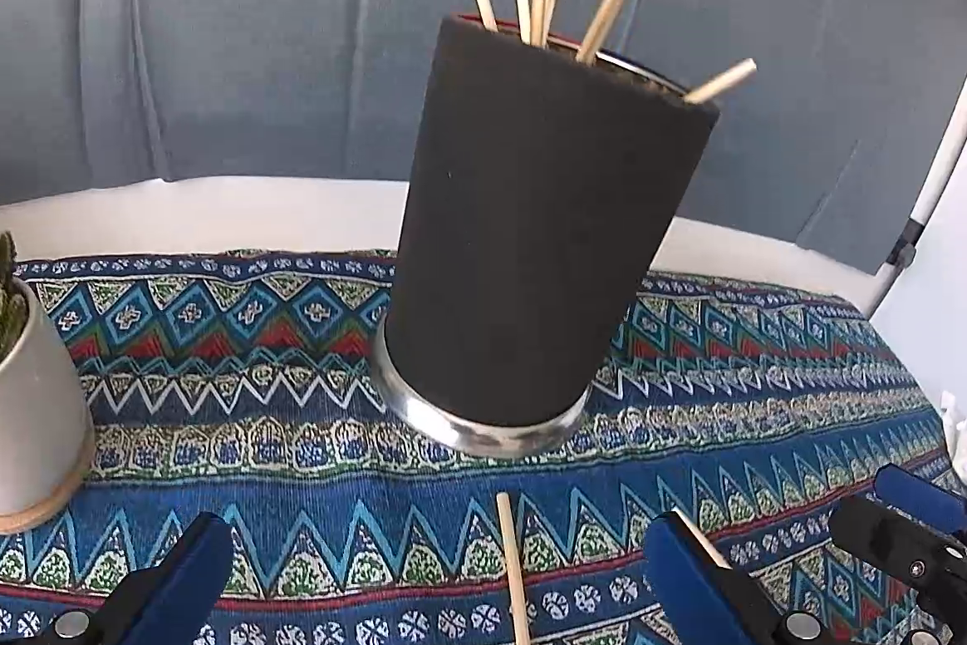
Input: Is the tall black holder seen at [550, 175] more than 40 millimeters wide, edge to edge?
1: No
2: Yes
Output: 2
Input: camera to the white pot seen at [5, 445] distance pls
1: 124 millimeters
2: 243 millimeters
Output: 1
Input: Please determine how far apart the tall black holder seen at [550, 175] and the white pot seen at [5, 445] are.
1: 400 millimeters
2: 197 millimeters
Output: 2
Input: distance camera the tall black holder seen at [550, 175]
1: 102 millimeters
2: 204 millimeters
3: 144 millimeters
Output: 3
